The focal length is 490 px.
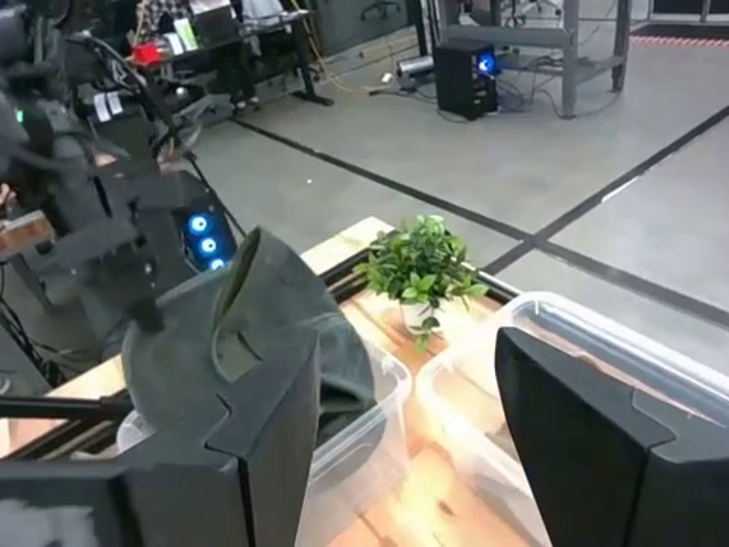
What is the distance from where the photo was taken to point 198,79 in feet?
14.813

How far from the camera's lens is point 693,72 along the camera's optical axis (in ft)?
11.182

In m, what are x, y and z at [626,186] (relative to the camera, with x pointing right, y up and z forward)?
(1.300, 0.434, 2.425)

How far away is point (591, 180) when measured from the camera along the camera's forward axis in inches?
100.29

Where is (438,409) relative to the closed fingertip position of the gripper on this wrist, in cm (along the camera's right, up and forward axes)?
(5.3, -10.3, 33.2)

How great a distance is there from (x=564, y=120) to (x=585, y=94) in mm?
487

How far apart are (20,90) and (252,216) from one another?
2.770 metres

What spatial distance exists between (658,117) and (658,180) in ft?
2.660

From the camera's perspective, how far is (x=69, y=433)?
672 millimetres

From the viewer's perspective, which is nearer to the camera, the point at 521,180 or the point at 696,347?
the point at 696,347

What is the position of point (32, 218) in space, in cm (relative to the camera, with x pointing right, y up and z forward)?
(-95.0, 15.9, 142.1)

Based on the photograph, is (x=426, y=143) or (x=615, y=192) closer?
(x=615, y=192)

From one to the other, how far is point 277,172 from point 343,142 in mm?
575

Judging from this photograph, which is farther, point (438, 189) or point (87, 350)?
point (438, 189)

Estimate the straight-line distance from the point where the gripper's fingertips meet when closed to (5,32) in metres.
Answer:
0.378

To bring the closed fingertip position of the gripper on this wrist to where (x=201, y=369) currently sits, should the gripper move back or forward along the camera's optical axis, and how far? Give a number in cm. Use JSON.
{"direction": "forward", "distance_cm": 31.6}

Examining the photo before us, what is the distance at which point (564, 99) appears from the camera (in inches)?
127.83

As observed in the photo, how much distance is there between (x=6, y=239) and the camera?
1389 mm

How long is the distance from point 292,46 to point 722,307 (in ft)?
14.349

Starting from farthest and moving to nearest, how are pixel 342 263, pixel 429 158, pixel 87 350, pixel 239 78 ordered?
pixel 239 78 → pixel 429 158 → pixel 87 350 → pixel 342 263

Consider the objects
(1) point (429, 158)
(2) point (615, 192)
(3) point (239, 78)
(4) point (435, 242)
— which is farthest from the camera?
(3) point (239, 78)

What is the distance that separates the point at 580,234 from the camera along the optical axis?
2.191 metres

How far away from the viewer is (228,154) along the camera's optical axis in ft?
13.393

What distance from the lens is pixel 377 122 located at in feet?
12.950

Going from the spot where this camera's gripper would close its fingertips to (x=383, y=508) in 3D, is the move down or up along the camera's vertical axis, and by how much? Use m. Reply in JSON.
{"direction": "down", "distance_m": 0.229}

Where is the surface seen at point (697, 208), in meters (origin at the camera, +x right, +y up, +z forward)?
(1.472, 0.286, 2.146)

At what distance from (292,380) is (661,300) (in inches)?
78.98
